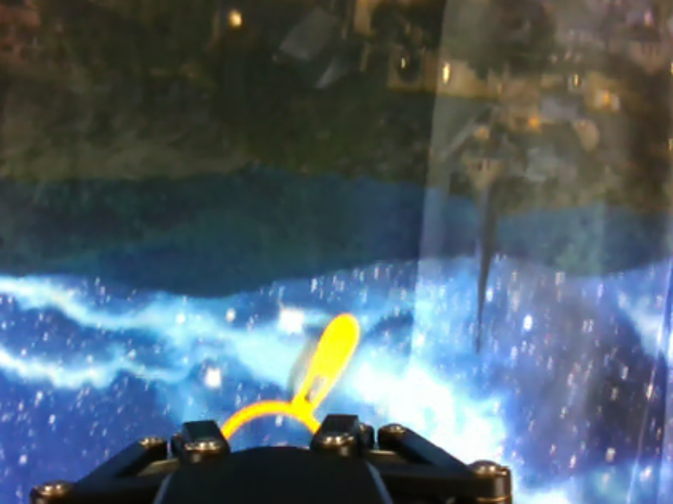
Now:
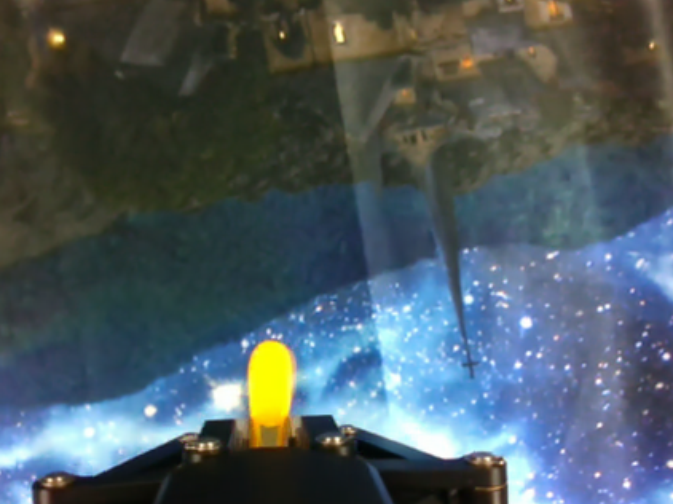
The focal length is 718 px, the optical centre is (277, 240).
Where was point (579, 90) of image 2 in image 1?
[610, 162]
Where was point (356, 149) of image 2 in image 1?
[435, 162]
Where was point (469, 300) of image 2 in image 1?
[490, 295]
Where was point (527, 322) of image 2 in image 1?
[528, 323]
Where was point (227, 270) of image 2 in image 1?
[315, 226]
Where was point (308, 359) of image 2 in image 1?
[359, 307]
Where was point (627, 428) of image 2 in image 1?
[584, 418]
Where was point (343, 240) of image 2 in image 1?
[408, 226]
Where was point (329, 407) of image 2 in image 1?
[365, 348]
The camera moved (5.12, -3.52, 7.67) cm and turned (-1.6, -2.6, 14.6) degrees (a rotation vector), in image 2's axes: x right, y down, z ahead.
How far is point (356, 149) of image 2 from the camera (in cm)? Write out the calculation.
In image 1: (435, 162)
Lens distortion: small
With the camera's turn undone = (435, 162) rotated by (1.6, 2.6, -14.6) degrees = (442, 99)
Disparity in x = 442 - 356 = 86 px
Pixels from centre = 442 - 277 = 165 px
Depth = (focal length * move right - pixels from centre * move ahead) / disparity = (718 * 5.12 - 165 * 7.67) / 86 = (3676.16 - 1265.55) / 86 = 2410.61 / 86 = 28.0 cm
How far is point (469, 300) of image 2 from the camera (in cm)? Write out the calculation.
In image 1: (490, 295)
Lens distortion: small
With the camera's turn undone = (490, 295) rotated by (1.6, 2.6, -14.6) degrees = (530, 215)
Disparity in y = 215 - 300 = -85 px
Pixels from centre = 215 - 240 = -25 px
Depth = (focal length * move down - pixels from centre * move ahead) / disparity = (718 * (-3.52) - (-25) * 7.67) / (-85) = (-2527.36 - (-191.75)) / (-85) = -2335.61 / (-85) = 27.5 cm
